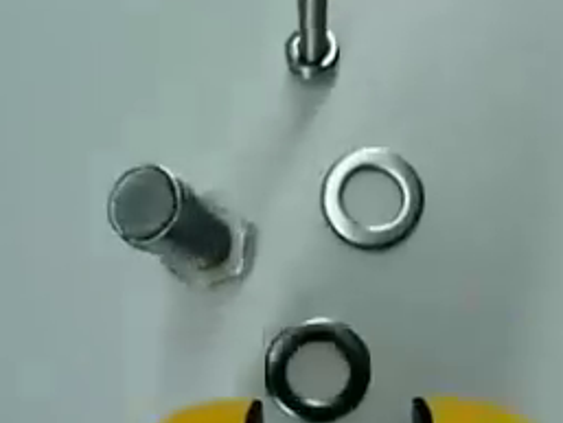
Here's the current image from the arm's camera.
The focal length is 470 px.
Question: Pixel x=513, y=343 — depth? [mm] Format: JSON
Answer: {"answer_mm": 152}

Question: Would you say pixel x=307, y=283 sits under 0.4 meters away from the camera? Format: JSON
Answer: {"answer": true}

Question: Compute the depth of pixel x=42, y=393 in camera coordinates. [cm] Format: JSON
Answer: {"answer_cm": 16}

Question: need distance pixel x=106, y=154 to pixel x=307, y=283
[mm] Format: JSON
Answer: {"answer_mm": 95}

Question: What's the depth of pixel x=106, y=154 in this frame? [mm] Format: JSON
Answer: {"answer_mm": 178}

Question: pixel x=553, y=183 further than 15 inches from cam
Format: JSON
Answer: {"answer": false}

